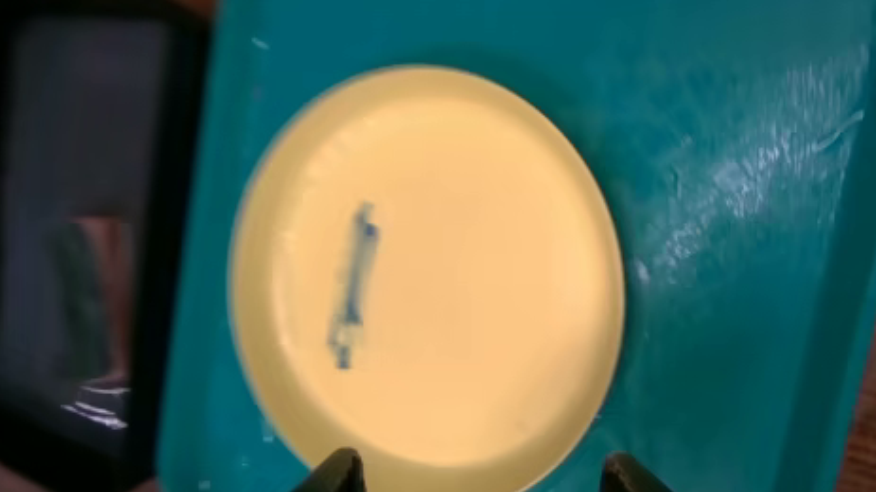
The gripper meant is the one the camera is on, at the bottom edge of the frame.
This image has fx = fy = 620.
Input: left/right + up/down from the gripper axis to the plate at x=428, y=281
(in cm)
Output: 2.3 cm left, then 5.0 cm down
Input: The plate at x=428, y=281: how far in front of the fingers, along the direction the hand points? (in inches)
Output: 6.7 in
